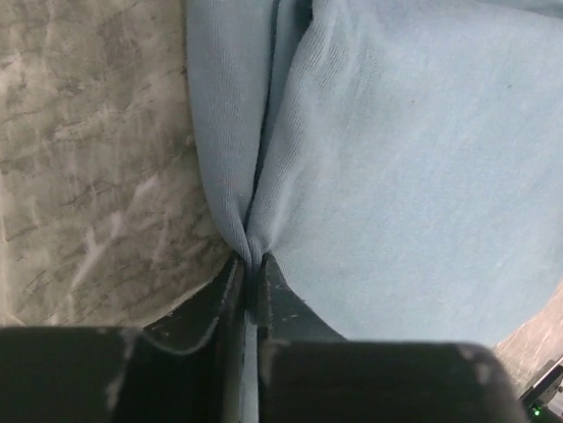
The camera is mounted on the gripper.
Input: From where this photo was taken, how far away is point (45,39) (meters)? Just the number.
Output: 0.092
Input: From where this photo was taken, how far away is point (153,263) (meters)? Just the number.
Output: 0.132
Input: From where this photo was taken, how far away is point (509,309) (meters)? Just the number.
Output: 0.260
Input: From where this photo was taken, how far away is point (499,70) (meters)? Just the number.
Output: 0.156
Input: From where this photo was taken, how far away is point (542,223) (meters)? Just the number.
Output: 0.231
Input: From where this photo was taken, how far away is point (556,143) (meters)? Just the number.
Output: 0.199
